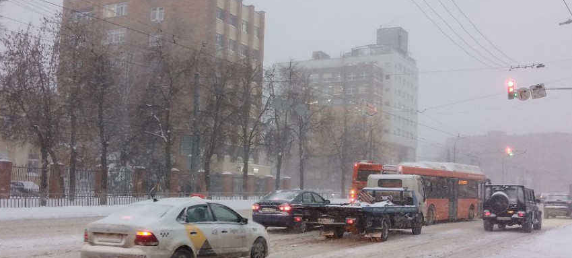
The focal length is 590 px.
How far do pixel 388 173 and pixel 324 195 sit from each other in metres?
28.2

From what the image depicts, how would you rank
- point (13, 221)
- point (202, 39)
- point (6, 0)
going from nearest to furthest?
point (13, 221)
point (6, 0)
point (202, 39)

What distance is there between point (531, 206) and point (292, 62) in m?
35.8

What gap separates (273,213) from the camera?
20131 millimetres

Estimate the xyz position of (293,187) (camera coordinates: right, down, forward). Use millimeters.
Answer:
(935, 7729, 77728)

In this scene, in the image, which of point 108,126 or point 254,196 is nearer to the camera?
point 108,126

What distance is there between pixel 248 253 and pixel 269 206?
9.00 metres

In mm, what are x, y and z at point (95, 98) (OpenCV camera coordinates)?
(-12022, -1956, 37416)

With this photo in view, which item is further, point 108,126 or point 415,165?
point 108,126

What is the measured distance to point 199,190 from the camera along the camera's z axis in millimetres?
45389

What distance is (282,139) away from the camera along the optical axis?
51.9 m

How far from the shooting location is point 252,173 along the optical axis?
66.7m

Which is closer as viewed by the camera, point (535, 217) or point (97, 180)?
point (535, 217)

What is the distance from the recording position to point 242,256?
11.2m

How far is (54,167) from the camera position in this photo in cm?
3661

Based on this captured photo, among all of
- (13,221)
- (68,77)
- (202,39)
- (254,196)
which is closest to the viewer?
(13,221)

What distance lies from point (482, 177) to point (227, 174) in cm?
2487

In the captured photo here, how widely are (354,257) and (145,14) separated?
200 ft

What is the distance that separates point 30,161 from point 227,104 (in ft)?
80.6

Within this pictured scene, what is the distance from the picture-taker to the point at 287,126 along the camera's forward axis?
52.5 meters

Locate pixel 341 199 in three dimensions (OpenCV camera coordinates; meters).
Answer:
(4.82, 6.14, 51.08)

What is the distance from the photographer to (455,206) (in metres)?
29.1

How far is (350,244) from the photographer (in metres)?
16.4
